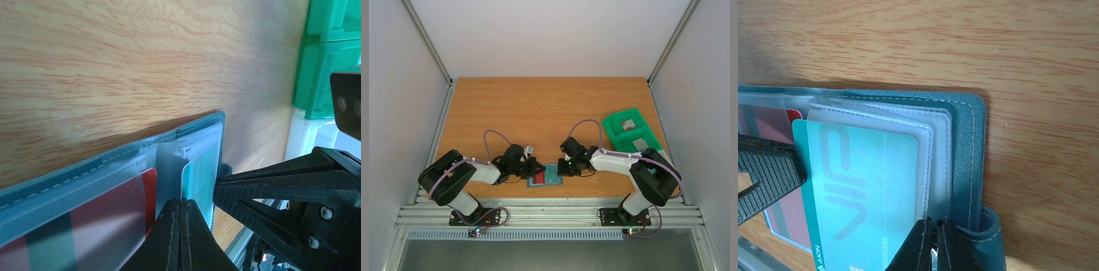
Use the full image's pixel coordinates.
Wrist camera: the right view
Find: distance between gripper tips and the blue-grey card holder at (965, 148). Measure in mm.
37 millimeters, roughly.
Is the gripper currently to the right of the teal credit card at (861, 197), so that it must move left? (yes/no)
yes
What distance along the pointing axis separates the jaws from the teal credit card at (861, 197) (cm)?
About 0.9 centimeters.
